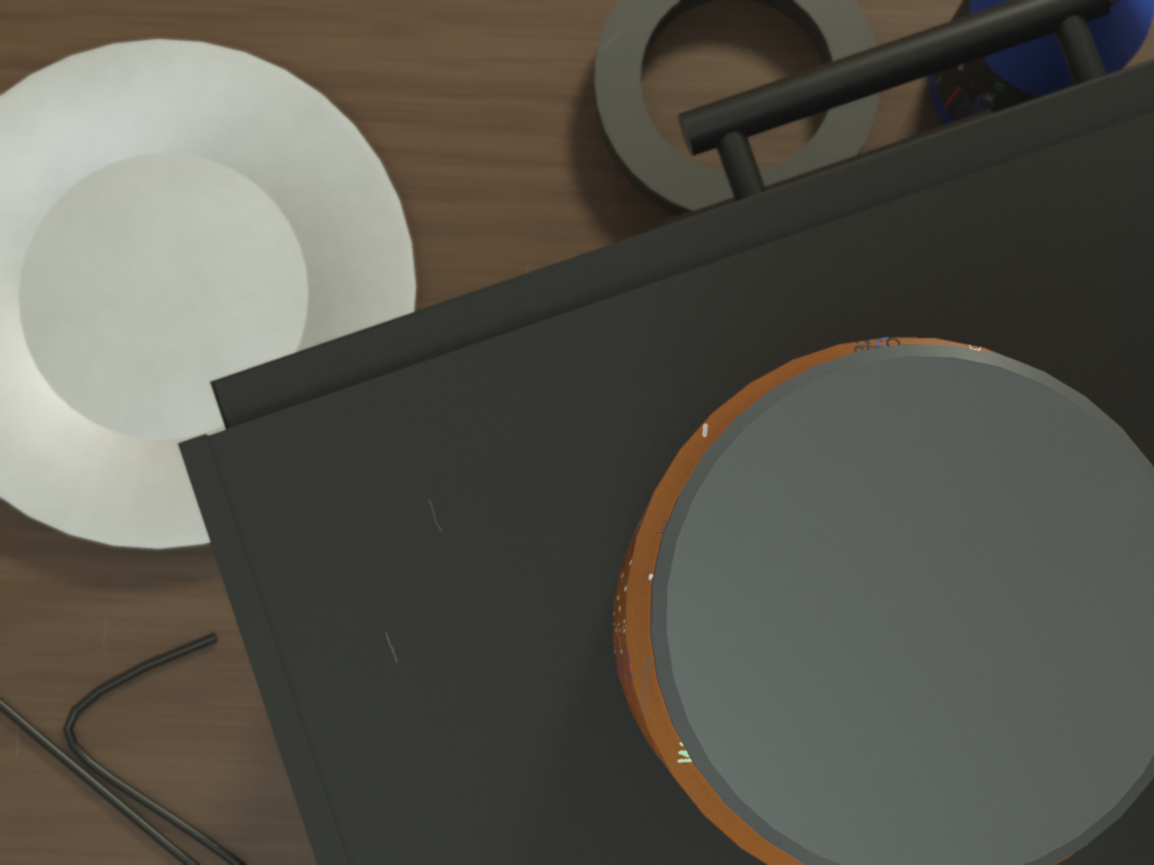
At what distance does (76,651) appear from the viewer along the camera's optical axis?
910 mm

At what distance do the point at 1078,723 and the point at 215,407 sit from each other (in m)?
0.63

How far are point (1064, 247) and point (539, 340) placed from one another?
11.1 centimetres

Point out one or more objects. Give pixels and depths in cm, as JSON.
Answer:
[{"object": "plate", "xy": [169, 267], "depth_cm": 92.0}]

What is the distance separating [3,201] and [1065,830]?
26.64 inches

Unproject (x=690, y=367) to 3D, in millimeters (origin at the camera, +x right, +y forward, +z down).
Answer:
(24, 478, -13)

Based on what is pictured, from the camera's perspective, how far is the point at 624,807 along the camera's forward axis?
1.540 feet

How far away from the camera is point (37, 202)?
92.0cm

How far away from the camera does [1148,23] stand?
0.81 metres

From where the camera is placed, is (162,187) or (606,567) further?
(162,187)

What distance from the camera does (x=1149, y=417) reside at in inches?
18.77

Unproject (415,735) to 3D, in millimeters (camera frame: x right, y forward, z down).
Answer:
(-33, 471, 62)

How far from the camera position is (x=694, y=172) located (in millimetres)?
903

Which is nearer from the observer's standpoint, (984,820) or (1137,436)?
(984,820)

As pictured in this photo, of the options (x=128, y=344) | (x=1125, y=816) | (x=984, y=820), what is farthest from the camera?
(x=128, y=344)

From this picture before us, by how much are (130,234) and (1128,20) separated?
393 mm

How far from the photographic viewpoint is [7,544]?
91.4cm

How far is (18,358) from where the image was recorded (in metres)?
0.92
